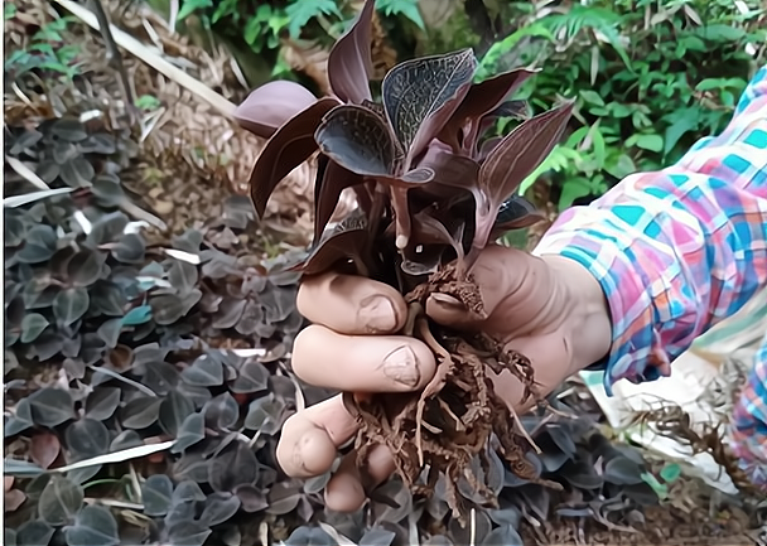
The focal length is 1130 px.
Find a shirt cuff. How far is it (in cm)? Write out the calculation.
Location: (620, 290)
Opposite edges: (582, 207), (655, 378)
Apparent size = sqrt((655 - 582)^2 + (378 - 207)^2) = 186 px
True size ≈ 8.0 cm
Depth = focal length * true size / apparent size = 1130 * 8.0 / 186 = 48.6 cm
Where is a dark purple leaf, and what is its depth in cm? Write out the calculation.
Location: (515, 164)
Opposite edges: (473, 245), (570, 101)
Apparent size = sqrt((570 - 473)^2 + (245 - 101)^2) = 174 px
True size ≈ 5.6 cm
Depth = focal length * true size / apparent size = 1130 * 5.6 / 174 = 36.4 cm
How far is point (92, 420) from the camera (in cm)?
72.3
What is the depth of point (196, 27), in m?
0.826
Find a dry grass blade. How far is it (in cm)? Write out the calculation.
Location: (119, 457)
Opposite edges: (51, 470), (175, 441)
Apparent size = sqrt((175 - 51)^2 + (470 - 441)^2) = 127 px
True size ≈ 8.2 cm
Depth = focal length * true size / apparent size = 1130 * 8.2 / 127 = 73.0 cm
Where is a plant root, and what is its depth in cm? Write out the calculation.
Location: (449, 405)
Opposite edges: (454, 269), (454, 516)
Apparent size = 516 - 269 = 247 px
True size ≈ 8.5 cm
Depth = focal length * true size / apparent size = 1130 * 8.5 / 247 = 38.9 cm
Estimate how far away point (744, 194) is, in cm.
50.3
